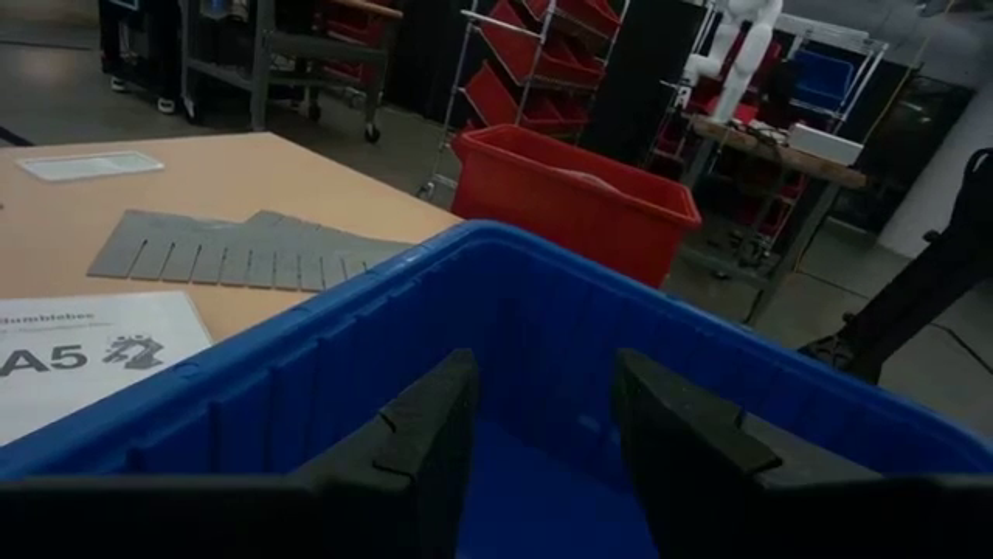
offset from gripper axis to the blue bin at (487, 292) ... Left 2.2 centimeters; down 10.7 centimeters.
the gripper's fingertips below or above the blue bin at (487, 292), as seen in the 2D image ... Below.
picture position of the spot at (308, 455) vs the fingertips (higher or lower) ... Lower.
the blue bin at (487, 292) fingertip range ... 34.5 centimeters.
